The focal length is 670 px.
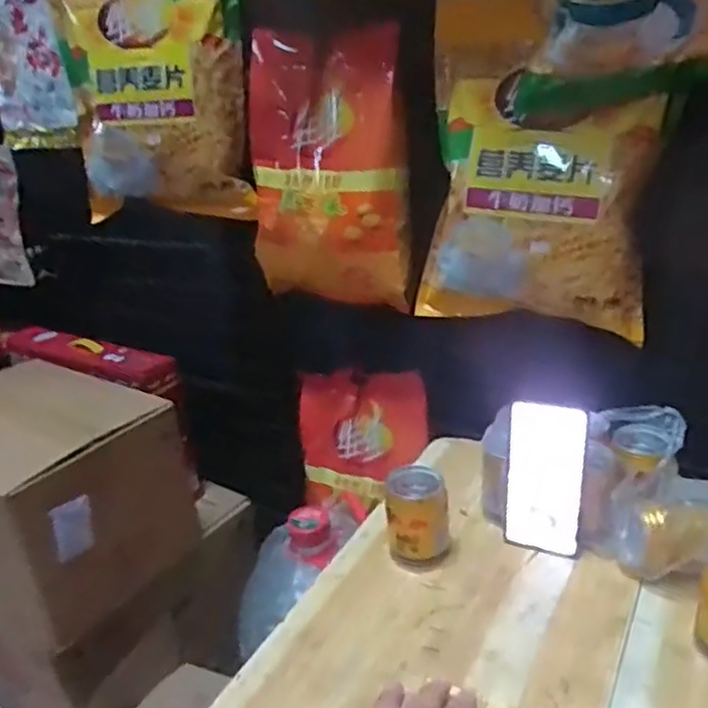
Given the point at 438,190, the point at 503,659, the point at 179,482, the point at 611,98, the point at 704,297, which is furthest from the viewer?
the point at 179,482

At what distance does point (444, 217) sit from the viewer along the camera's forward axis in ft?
2.675

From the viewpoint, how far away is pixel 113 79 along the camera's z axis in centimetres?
89.5

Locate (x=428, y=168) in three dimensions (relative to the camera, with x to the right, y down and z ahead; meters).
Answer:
(0.094, -0.232, 0.838)

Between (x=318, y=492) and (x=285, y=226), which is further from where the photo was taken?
(x=318, y=492)

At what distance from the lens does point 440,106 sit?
80.2 cm

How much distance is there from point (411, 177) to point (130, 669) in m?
0.761

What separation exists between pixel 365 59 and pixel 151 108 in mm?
295

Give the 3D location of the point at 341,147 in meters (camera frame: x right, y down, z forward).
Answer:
(-0.016, -0.265, 0.858)

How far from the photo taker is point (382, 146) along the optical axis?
0.838 meters

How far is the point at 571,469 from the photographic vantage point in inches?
26.37

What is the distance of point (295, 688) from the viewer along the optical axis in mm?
583

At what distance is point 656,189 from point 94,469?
0.765 meters

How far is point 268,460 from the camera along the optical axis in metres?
1.251

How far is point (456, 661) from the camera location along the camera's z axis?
0.596 meters

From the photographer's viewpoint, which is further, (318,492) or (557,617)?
(318,492)

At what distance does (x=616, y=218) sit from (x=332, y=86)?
39.1cm

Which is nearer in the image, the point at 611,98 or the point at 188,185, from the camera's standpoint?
the point at 611,98

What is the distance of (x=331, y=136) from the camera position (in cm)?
86.1

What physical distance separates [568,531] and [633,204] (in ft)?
1.182

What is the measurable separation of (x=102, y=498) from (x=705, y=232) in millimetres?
814

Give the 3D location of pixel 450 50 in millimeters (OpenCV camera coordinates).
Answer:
(112, -354, 783)

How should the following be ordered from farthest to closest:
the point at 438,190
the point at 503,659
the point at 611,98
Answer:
the point at 438,190, the point at 611,98, the point at 503,659
